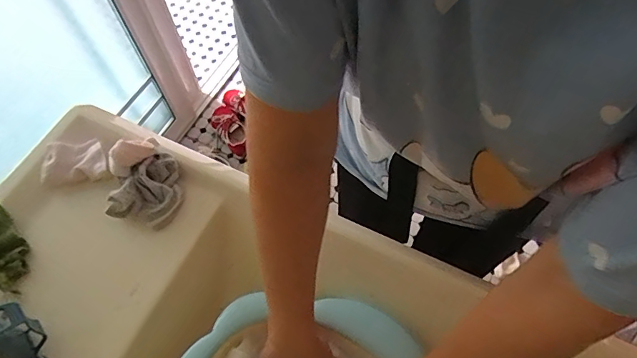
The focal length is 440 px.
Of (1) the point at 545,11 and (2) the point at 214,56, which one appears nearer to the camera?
(1) the point at 545,11

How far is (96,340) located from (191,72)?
132.2cm

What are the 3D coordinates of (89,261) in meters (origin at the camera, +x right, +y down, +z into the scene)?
(-0.287, 0.104, 0.544)

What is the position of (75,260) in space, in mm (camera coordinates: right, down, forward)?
(-303, 102, 543)

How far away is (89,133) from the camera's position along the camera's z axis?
1.969 feet

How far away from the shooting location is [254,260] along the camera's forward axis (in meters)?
0.626

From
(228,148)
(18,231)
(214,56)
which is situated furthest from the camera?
(214,56)

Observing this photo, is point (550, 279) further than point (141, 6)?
No

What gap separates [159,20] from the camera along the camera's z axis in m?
1.374

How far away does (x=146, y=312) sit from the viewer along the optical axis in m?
0.507

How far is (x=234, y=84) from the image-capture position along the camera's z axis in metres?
1.696

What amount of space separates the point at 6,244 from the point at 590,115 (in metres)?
0.613

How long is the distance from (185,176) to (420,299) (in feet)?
1.091

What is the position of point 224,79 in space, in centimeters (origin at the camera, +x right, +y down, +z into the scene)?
(-37.4, -39.7, 174.0)

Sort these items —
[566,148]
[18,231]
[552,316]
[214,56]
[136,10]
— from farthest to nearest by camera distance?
[214,56] > [136,10] > [18,231] > [552,316] > [566,148]

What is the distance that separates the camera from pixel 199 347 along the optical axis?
50.0cm

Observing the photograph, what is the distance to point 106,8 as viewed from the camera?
1.095 metres

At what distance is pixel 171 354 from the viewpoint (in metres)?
0.529

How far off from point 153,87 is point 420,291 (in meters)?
1.156

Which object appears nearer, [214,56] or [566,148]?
[566,148]

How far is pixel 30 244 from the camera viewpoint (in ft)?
1.771

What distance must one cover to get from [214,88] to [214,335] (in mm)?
1357

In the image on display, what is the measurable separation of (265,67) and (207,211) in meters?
0.323
